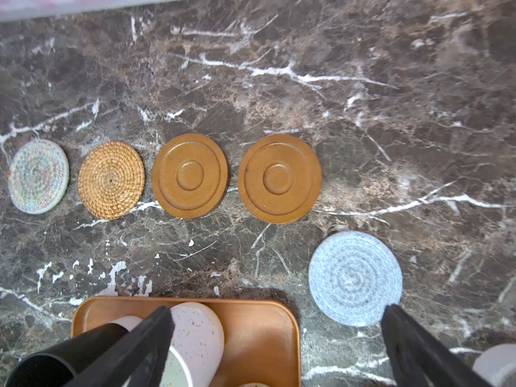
Based on this wrist cam shot, is the speckled white cup at pixel (197, 344) left of where the TCP is now? Return a boolean.

true

Where does the orange-brown tray at pixel (261, 358) lie vertically with respect to the gripper's line of approach, according to the wrist camera? No need to be exact.

0.20m down

What direction, left or right, puts the gripper in line with the orange-brown tray at pixel (261, 358)?

left

Along the gripper's pointing direction, would the orange-brown tray at pixel (261, 358) lie beyond a 0.12m advance? Return a boolean.

false

Camera-to-speckled white cup at pixel (197, 344) range? No need to be exact.

0.21m

wrist view, how much up or down to line the jaws with the speckled white cup at pixel (197, 344)? No need to be exact.

0.13m down

